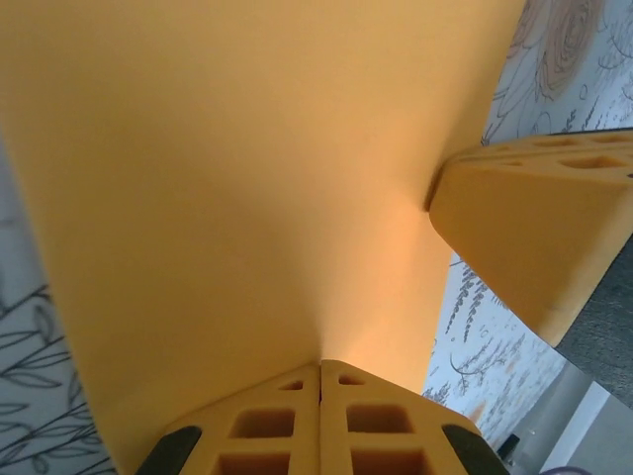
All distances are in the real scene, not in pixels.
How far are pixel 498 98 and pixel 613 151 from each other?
29 mm

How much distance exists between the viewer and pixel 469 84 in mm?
86

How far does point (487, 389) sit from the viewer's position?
0.819 ft

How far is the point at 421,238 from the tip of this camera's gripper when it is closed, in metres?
0.044

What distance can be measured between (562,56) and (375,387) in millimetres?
110

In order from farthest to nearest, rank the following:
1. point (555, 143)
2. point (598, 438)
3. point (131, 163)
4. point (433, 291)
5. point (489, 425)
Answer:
point (598, 438), point (489, 425), point (433, 291), point (555, 143), point (131, 163)

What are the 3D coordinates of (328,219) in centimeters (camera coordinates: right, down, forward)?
(0.3, -0.3, 7.3)

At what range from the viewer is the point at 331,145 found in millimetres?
66

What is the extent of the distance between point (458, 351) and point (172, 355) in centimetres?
14.1

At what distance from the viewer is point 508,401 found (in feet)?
1.102

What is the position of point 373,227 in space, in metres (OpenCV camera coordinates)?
(0.013, -0.002, 0.084)

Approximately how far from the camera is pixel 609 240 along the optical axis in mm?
64

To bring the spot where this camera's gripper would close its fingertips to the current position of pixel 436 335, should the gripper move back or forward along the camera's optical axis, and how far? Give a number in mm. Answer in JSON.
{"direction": "forward", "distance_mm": 47}

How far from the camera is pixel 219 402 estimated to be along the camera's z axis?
72mm

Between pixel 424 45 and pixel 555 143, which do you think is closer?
pixel 424 45

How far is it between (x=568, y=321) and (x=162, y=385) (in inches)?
2.90

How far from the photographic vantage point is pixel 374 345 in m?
0.108

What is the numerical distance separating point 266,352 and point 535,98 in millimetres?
105

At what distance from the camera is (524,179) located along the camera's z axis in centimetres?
7.4

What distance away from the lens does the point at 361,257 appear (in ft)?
0.282

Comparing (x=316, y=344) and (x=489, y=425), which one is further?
(x=489, y=425)

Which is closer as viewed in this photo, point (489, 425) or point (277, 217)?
point (277, 217)

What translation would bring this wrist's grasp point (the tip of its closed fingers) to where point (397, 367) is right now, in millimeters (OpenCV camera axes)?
(26, 7, 33)

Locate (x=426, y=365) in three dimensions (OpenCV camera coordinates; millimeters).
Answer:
(43, 48, 146)

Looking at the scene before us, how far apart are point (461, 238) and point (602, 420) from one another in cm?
73.0

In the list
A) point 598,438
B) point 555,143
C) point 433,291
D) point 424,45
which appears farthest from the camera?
point 598,438

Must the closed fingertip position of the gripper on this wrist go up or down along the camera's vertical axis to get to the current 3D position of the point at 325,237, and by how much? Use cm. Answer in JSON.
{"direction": "up", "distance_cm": 3.5}
